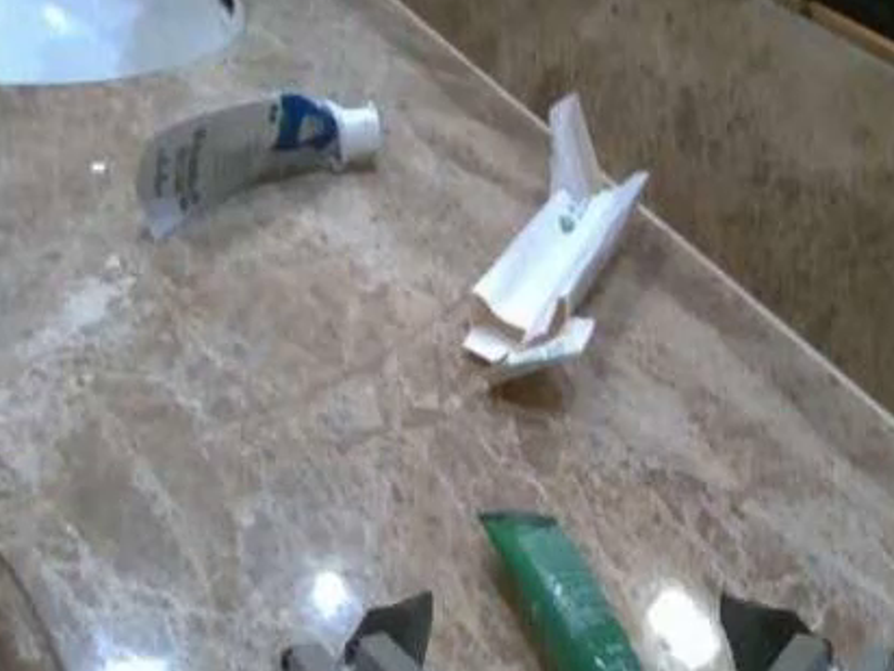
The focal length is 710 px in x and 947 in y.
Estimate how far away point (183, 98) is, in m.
0.465
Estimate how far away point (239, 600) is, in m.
0.242
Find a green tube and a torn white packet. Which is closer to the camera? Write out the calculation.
Green tube: pixel (571, 617), depth ≈ 23.9 cm
Torn white packet: pixel (528, 292), depth ≈ 37.1 cm
Comparison: 23.9 < 37.1
Closer: green tube
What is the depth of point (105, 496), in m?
0.257
